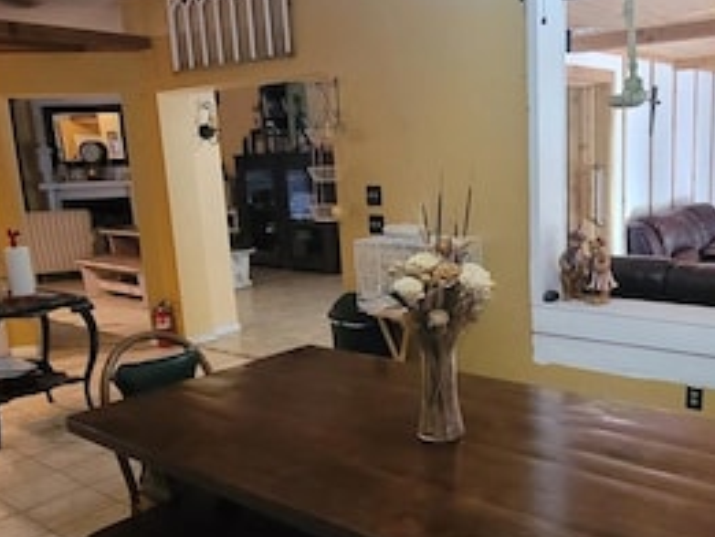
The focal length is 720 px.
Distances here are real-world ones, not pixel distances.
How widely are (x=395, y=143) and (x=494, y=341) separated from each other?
3.80ft

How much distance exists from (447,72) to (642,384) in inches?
67.8

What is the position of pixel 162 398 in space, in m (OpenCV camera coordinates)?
(-0.55, 0.38, 2.18)

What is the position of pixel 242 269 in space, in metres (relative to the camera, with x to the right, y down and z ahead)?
(-1.22, 0.02, 8.20)

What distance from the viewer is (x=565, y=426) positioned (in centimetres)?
175

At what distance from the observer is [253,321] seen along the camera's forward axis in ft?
20.9

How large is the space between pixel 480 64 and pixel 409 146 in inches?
23.7

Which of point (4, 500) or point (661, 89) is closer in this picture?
point (4, 500)

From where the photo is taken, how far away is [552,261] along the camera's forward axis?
3299 mm

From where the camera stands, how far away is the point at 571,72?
5.95 metres

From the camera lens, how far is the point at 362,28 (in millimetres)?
3814

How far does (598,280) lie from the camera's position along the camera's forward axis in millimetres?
3230

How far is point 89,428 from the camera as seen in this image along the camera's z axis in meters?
1.99

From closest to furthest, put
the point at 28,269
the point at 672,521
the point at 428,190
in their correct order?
the point at 672,521 < the point at 428,190 < the point at 28,269

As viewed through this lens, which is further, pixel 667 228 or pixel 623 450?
pixel 667 228

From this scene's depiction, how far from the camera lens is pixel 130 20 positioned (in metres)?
5.28

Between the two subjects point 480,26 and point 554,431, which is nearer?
point 554,431

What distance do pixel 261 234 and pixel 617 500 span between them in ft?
27.3

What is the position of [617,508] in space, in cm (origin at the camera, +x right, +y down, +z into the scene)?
(51, 47, 133)

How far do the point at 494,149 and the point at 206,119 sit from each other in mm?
3350

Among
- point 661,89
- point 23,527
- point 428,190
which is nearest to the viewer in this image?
point 23,527

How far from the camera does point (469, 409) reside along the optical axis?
6.26 ft

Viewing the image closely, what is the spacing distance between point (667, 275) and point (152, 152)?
3.61m
